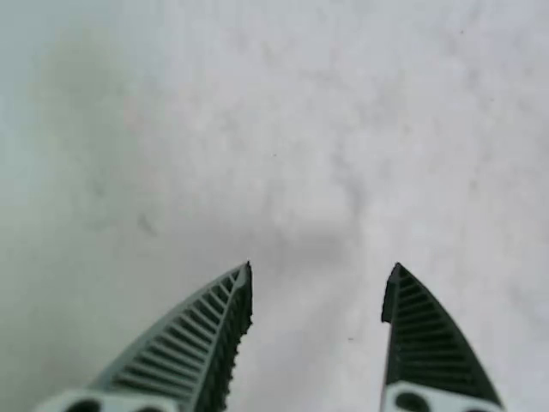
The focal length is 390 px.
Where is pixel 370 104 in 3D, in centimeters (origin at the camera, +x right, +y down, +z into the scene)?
(3.5, -3.2, 13.1)

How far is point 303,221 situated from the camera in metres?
0.137

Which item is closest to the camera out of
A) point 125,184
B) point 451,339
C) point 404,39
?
point 451,339

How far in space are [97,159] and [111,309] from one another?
0.058m

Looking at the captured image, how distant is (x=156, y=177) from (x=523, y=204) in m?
0.126

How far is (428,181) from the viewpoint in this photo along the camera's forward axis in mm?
130

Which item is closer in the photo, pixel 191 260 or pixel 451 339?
pixel 451 339

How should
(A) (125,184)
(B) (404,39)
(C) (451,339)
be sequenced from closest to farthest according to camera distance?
(C) (451,339) → (B) (404,39) → (A) (125,184)

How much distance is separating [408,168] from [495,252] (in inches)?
1.55

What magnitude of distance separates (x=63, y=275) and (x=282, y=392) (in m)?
0.096

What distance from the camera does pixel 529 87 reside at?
0.405 ft

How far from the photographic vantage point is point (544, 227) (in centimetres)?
12.7

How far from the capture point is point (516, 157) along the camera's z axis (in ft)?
0.413

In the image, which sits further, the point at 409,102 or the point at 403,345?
the point at 409,102

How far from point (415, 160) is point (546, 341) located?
7.4 cm

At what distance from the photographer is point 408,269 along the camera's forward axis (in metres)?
0.133

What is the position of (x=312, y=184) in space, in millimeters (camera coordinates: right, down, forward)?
(16, -6, 136)

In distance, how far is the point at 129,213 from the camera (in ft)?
0.488

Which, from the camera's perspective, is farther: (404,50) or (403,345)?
(404,50)

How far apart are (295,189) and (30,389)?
13.7cm

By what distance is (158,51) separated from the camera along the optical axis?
140 mm

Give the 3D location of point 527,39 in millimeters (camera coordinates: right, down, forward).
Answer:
(82, -51, 122)

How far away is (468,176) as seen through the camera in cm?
12.8
